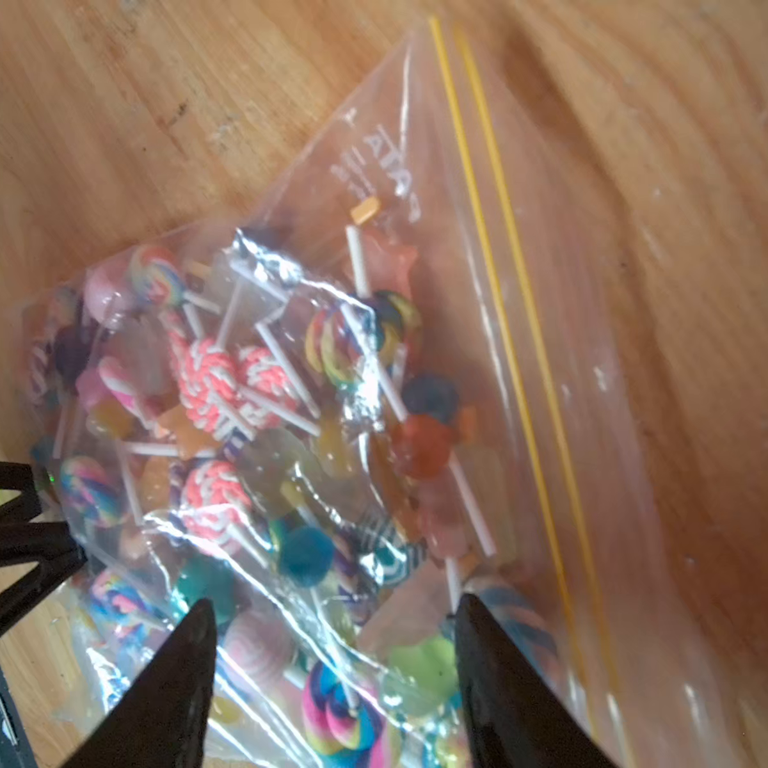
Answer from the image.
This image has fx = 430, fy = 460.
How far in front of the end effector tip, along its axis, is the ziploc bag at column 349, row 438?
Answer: 32 mm
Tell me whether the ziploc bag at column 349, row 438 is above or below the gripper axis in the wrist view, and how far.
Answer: up: 23 mm
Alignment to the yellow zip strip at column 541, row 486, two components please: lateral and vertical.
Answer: right: 50 mm; up: 17 mm
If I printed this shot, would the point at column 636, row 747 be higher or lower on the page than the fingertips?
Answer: lower
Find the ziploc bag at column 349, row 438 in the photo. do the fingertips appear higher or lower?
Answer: lower
